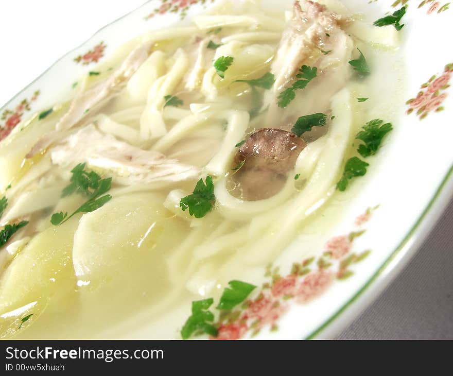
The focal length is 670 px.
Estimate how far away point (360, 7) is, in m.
0.265
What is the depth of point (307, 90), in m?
0.238
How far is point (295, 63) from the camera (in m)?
0.246
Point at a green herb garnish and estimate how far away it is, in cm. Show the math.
Pixel: (85, 189)
Edges: (53, 224), (100, 176)
Apparent size = sqrt((100 - 53)^2 + (224 - 176)^2) = 67 px
Real size: about 2.5 cm
Depth = focal length * real size / apparent size = 670 * 2.5 / 67 = 25.0 cm
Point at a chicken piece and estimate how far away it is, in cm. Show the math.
Pixel: (120, 159)
Edges: (51, 149), (198, 176)
Apparent size = sqrt((198 - 51)^2 + (176 - 149)^2) = 149 px
Real size: about 5.7 cm
Depth = focal length * real size / apparent size = 670 * 5.7 / 149 = 25.6 cm
